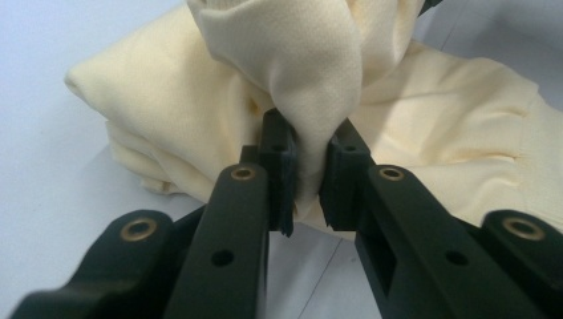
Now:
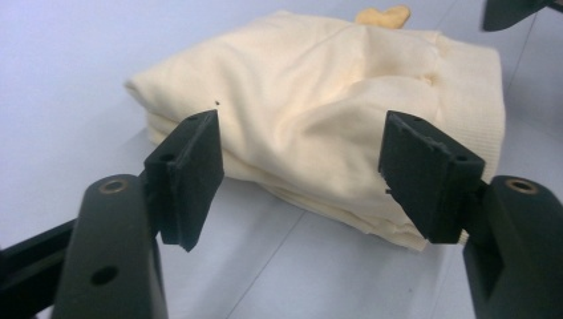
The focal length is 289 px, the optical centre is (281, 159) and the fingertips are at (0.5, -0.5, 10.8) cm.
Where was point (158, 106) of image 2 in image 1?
[113, 114]
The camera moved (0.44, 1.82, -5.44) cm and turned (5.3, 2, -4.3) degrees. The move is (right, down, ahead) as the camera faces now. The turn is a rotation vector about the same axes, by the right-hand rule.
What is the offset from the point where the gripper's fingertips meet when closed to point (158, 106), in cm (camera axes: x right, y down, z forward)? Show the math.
In image 1: (113, 114)
Lens distortion: small
Corrected for the turn = (113, 114) rotated by (-5.3, -2, 4.3) degrees = (104, 127)
Parallax in x = 104 - 158 = -54 px
Pixels from centre = 104 - 281 = -177 px
Depth = (focal length × move right - pixels from centre × move ahead) / parallax = (289 × 0.44 - (-177) × (-5.44)) / (-54) = (127.16 - 962.88) / (-54) = -835.72 / (-54) = 15.5 cm
Right of the camera = (x - centre x) × depth / focal length = (158 - 281) × 15.5 / 289 = -6.6 cm
Down from the camera = (y - centre y) × depth / focal length = (106 - 159) × 15.5 / 289 = -2.8 cm
From the fingertips = (right, down, depth) - fingertips = (-6.6, -2.8, 15.5) - (0.5, -0.5, 10.8) = (-7.1, -2.3, 4.7) cm
Between the fingers? no
